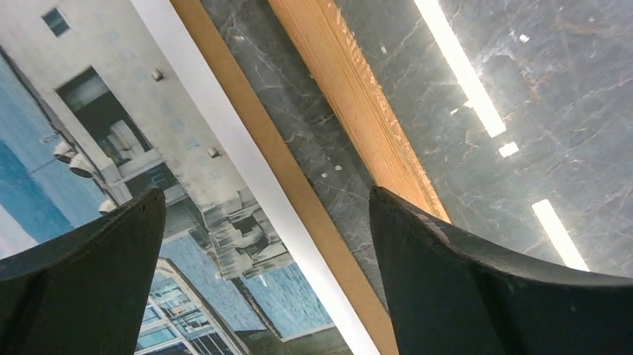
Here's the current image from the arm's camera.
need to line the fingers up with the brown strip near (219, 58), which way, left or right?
left
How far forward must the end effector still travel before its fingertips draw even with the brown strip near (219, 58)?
4.8cm
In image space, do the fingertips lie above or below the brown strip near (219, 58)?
below
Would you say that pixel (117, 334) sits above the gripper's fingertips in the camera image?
no
